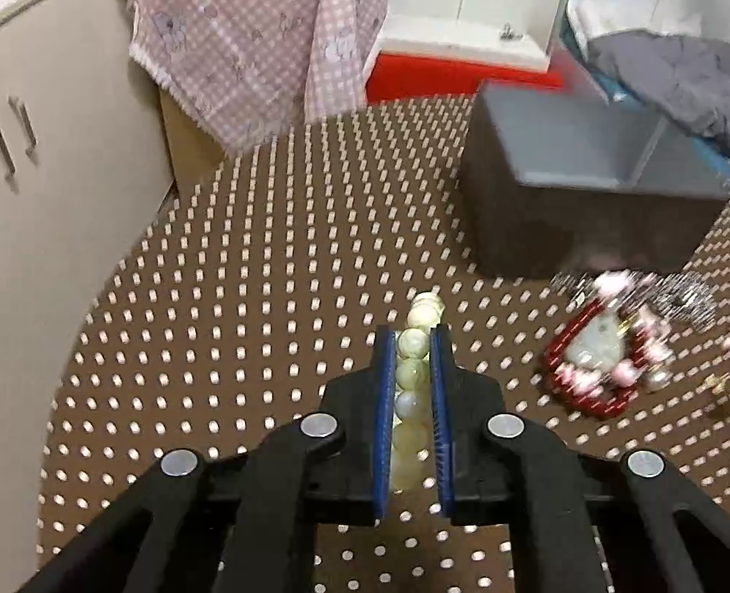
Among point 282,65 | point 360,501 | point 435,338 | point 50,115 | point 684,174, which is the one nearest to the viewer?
point 360,501

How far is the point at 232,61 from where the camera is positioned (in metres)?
0.860

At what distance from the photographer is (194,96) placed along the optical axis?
0.926 m

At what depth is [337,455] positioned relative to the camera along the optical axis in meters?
0.080

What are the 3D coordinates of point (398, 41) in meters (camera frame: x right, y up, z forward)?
(0.091, 0.777, 1.230)

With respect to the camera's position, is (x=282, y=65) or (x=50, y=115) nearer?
(x=50, y=115)

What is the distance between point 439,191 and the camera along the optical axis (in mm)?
277

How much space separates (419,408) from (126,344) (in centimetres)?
15.0

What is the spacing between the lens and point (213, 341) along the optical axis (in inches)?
7.92

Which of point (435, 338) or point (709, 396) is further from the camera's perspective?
point (709, 396)

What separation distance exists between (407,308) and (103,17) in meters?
0.881

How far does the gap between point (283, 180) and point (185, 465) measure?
22.7cm

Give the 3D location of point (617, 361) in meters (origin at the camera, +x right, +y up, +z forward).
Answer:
(0.122, -0.036, 0.197)

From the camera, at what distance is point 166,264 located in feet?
0.738

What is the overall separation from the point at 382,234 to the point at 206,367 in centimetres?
11.9

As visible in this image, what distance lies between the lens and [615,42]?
3.631ft

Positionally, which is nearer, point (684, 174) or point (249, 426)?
point (249, 426)

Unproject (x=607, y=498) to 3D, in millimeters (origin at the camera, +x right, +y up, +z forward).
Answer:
(41, -37, 66)

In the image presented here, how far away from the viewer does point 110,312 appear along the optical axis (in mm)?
204

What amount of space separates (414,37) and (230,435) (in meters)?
1.403

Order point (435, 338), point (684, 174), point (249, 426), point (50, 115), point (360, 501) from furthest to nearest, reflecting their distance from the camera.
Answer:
point (50, 115) > point (684, 174) > point (249, 426) > point (435, 338) > point (360, 501)

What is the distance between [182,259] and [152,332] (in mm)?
49

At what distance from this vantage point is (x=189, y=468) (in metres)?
0.072
